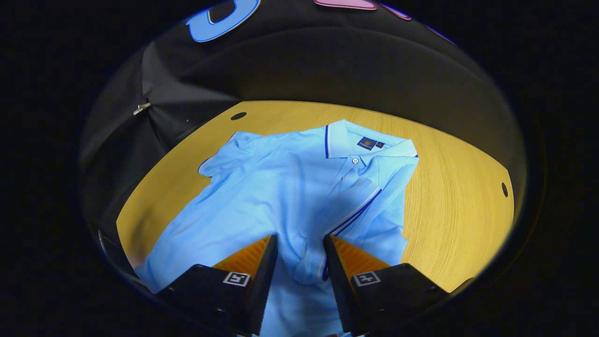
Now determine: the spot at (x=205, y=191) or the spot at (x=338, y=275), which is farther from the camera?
The spot at (x=205, y=191).
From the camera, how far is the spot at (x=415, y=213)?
13.8 cm.
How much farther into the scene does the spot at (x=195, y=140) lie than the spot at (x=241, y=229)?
19.9 cm.
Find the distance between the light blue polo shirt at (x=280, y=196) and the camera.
19.0 cm.
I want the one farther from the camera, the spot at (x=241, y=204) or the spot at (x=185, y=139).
The spot at (x=185, y=139).
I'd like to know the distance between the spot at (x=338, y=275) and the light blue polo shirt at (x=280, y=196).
13.2 cm.
